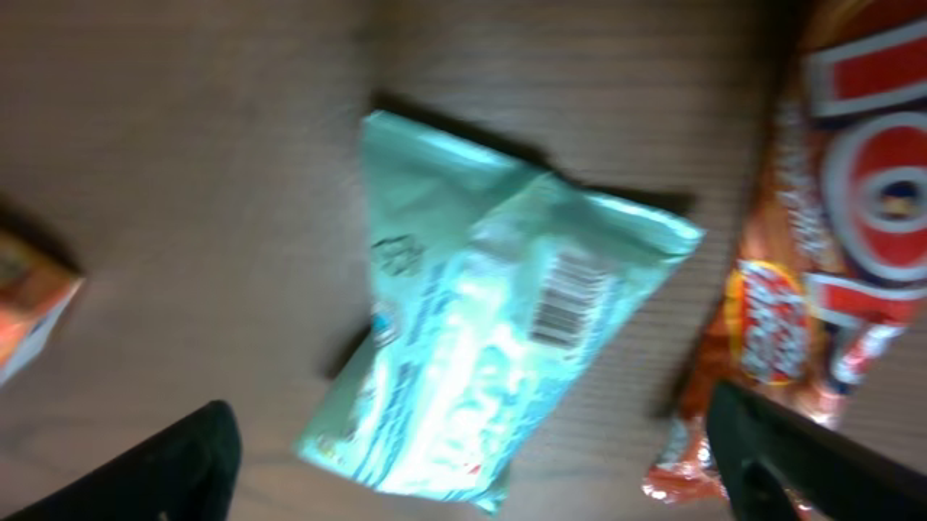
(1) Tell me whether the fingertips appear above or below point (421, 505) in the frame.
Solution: above
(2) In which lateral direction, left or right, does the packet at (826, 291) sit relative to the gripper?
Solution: right
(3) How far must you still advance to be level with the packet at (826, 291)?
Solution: 2.0 cm
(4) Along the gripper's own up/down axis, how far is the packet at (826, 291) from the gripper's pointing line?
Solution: up: 2.1 cm
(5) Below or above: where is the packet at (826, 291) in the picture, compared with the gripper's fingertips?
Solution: above
